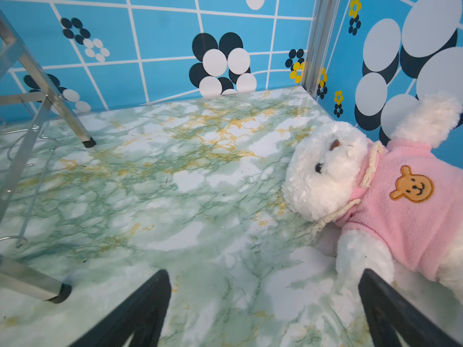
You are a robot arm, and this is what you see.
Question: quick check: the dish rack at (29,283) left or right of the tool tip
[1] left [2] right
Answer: [1] left

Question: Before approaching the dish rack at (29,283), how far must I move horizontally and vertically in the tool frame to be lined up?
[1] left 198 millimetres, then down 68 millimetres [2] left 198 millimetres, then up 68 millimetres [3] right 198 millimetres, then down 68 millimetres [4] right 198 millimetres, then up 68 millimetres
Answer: [1] left 198 millimetres, then down 68 millimetres

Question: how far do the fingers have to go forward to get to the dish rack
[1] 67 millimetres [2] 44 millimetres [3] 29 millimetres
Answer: [2] 44 millimetres

